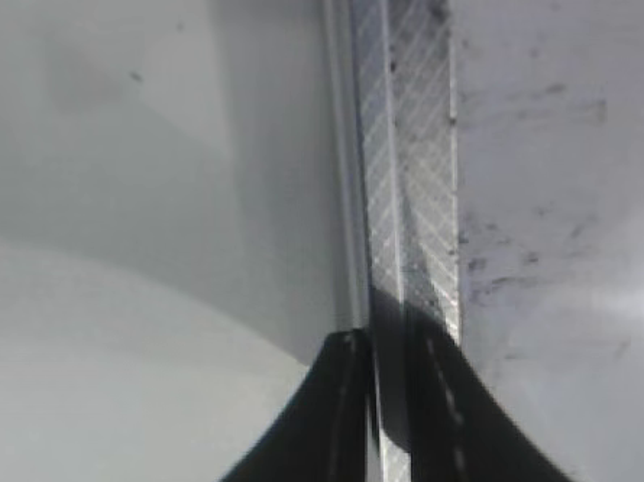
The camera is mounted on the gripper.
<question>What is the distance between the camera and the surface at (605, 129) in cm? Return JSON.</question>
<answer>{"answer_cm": 11.2}</answer>
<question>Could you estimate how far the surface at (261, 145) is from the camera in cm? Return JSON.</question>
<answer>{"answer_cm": 11.2}</answer>
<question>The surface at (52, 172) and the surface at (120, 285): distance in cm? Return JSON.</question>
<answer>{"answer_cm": 2.1}</answer>
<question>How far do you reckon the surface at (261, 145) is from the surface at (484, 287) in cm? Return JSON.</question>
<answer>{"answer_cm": 4.4}</answer>
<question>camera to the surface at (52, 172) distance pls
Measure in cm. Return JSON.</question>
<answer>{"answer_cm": 10.7}</answer>
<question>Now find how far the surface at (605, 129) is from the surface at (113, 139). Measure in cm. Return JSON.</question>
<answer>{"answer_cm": 7.7}</answer>
